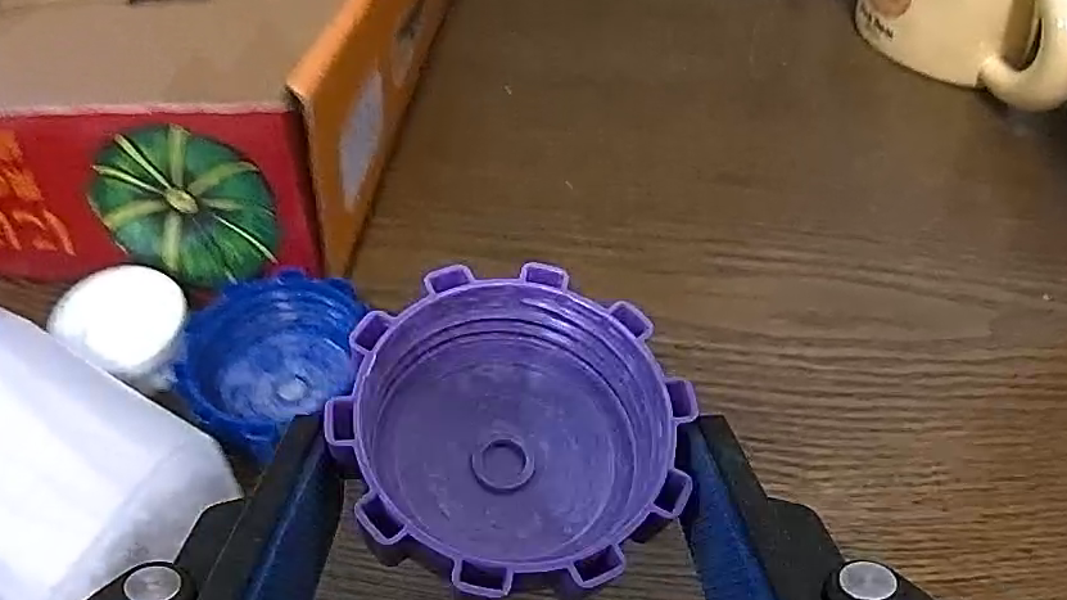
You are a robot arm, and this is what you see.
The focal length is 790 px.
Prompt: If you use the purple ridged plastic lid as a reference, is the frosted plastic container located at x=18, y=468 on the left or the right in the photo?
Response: Left

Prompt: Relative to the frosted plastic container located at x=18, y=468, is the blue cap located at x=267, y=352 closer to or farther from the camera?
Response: Farther

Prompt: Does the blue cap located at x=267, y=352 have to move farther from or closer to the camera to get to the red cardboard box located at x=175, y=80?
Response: Farther

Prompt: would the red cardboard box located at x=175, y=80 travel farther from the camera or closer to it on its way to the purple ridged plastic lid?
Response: Closer

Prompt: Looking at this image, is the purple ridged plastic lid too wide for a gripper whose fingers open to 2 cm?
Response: Yes

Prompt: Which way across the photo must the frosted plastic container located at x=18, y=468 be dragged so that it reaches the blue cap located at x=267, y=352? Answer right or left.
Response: Right

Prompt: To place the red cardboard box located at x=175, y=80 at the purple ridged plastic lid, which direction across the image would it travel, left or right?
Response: Right

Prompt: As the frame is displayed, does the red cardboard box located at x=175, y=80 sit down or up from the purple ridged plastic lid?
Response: Up

